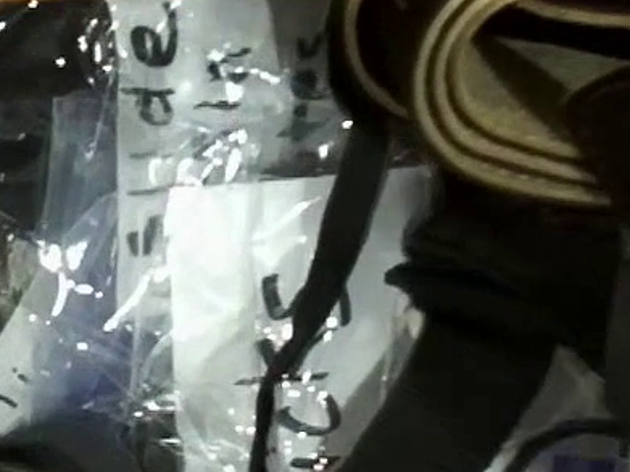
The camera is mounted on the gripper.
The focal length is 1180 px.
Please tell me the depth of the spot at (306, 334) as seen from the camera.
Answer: 13.3 in.
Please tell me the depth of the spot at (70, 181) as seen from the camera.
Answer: 12.1 in.
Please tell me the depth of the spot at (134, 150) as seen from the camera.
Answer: 12.2 in.
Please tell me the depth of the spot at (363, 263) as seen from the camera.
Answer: 12.9 in.
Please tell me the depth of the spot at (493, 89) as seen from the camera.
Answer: 11.4 in.
